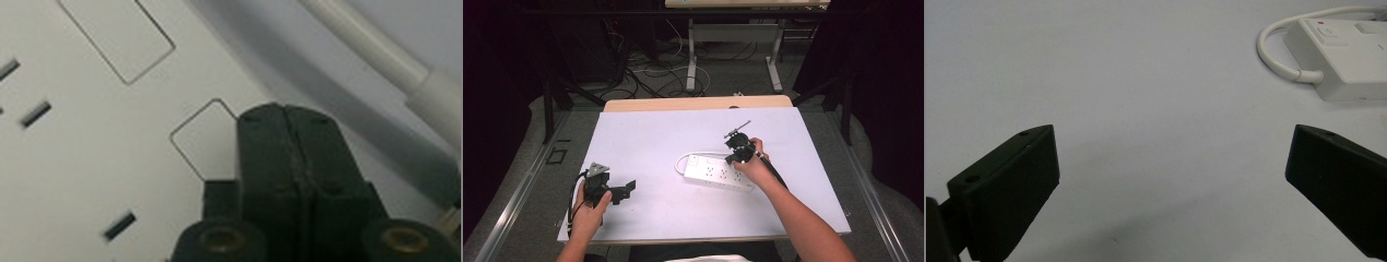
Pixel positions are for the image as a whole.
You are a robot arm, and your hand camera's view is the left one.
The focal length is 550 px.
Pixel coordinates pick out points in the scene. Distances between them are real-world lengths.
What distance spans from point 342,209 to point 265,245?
0.041 feet

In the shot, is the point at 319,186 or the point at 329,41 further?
the point at 329,41

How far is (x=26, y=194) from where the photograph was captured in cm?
11.6

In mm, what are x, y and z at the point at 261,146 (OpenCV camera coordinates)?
(5, 2, 87)

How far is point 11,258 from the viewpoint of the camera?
11.4 cm

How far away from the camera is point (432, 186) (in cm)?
13.4

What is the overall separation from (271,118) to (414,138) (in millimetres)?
54

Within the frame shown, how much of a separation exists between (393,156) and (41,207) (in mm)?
82

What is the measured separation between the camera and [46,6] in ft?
0.402

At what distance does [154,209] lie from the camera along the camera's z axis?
113mm

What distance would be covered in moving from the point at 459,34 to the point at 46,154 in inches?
4.09

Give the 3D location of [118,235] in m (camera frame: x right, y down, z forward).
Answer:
(-0.023, 0.021, 0.113)

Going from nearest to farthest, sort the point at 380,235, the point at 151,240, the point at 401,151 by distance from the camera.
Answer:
1. the point at 380,235
2. the point at 151,240
3. the point at 401,151

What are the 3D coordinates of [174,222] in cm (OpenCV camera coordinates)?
(-1.1, 1.8, 11.2)

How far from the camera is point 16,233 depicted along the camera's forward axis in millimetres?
115

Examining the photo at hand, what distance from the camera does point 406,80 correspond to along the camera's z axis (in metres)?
0.114

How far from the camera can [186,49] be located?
11.8 centimetres

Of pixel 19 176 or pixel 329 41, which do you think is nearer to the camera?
pixel 19 176

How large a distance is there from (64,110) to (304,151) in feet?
0.188

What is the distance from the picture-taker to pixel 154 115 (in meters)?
0.116

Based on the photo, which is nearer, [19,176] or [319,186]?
[319,186]

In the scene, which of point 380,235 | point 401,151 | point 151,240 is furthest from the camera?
point 401,151

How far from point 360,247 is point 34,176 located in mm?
73
